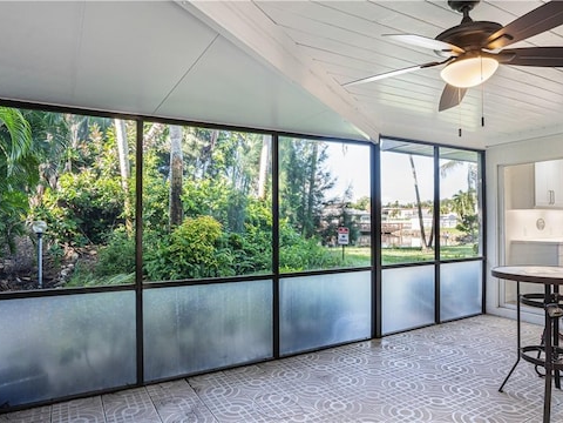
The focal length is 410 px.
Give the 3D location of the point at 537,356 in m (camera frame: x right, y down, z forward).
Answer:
(2.42, 1.37, 3.83)

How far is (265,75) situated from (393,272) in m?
3.25

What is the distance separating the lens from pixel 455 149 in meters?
5.57

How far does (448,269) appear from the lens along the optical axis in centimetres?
542

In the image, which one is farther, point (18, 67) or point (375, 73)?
point (375, 73)

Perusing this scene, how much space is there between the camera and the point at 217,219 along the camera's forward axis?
3828 mm

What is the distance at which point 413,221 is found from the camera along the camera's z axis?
514 centimetres

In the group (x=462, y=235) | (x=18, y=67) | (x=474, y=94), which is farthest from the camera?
(x=462, y=235)

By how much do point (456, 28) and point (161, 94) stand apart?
1.91 metres

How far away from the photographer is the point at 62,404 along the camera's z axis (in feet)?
10.0

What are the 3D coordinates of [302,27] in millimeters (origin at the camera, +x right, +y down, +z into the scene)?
(111, -993, 2197)

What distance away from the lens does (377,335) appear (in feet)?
15.3

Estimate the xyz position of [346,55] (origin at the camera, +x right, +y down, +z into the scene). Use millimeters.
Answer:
(413, -985, 2575)

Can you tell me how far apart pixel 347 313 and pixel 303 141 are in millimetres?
1945

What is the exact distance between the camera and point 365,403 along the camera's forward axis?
3.05 m

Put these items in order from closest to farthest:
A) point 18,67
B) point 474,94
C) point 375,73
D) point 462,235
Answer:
point 18,67, point 375,73, point 474,94, point 462,235

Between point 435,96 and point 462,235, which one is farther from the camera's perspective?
point 462,235

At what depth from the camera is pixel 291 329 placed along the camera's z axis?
4148 millimetres

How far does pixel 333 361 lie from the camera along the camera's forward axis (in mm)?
3946

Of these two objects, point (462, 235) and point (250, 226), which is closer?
point (250, 226)

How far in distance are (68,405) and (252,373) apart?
1472 millimetres

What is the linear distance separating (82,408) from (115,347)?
0.48m

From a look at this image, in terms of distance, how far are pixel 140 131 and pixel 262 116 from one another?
40.9 inches
